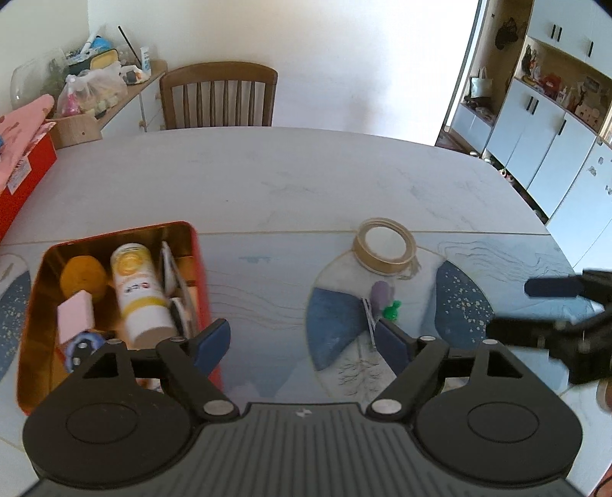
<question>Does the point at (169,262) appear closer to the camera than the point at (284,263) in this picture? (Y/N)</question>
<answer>Y.</answer>
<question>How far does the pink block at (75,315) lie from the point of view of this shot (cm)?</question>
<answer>19.2 centimetres.</answer>
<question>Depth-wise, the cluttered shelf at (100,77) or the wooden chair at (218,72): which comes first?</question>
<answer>The cluttered shelf.</answer>
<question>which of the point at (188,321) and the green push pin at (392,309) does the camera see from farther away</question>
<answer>The green push pin at (392,309).</answer>
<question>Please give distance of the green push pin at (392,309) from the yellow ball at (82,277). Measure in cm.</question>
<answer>31.2 centimetres.</answer>
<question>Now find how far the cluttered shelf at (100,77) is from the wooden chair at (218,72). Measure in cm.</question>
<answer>49.9 centimetres.</answer>
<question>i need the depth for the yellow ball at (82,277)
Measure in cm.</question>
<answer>21.3 centimetres.</answer>
